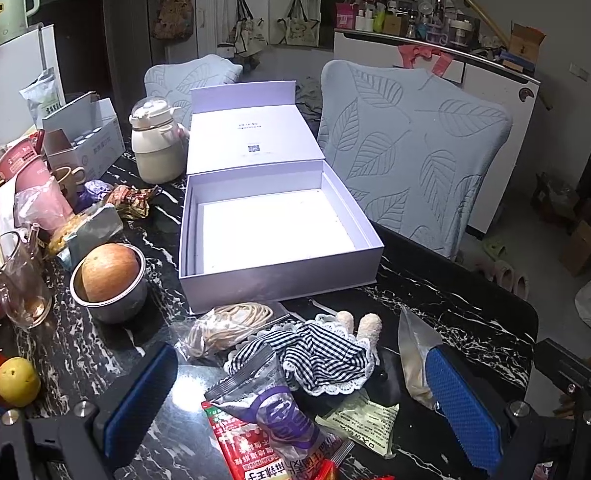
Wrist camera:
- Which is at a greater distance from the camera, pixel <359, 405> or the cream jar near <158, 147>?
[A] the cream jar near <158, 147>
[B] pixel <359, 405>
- A
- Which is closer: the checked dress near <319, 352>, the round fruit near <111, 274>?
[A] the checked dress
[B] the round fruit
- A
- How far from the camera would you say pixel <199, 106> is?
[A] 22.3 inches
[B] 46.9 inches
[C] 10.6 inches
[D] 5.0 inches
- A
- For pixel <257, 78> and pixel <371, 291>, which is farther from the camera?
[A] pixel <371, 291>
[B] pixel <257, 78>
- B
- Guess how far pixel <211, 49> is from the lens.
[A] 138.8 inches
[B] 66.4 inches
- B
